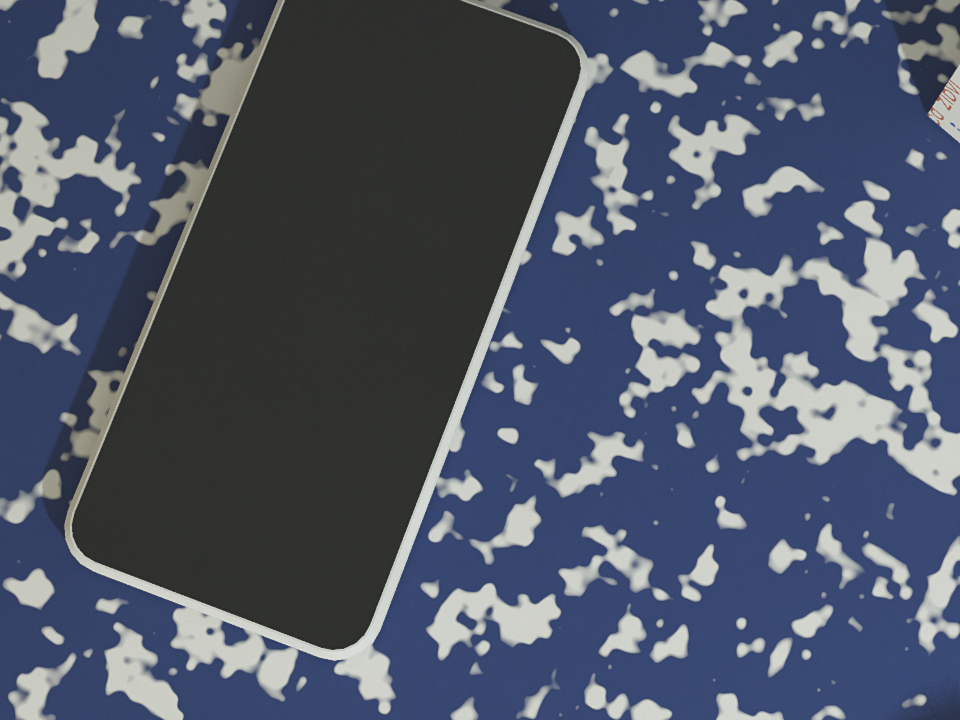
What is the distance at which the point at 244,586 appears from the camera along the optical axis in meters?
0.481

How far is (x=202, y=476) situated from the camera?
19.11 inches

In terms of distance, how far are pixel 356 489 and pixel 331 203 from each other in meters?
0.067

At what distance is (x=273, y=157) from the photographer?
0.499 meters

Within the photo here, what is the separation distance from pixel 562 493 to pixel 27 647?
0.416 ft

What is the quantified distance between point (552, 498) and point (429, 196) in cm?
7.5

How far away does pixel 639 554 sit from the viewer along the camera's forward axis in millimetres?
489

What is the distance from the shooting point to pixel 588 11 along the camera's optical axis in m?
0.513

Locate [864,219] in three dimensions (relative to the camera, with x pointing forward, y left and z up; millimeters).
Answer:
(503, -90, 33)

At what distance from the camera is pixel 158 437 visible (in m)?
0.487

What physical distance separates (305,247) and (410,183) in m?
0.029

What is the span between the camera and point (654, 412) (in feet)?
1.623

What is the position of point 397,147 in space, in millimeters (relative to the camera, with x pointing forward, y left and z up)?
(499, 19, 49)

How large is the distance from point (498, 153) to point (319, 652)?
12.2 cm

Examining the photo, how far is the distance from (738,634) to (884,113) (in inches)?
5.04

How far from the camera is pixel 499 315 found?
0.496m

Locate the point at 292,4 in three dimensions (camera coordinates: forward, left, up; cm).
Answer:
(50.6, 4.4, 8.4)

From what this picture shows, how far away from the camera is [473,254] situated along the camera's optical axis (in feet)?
1.620
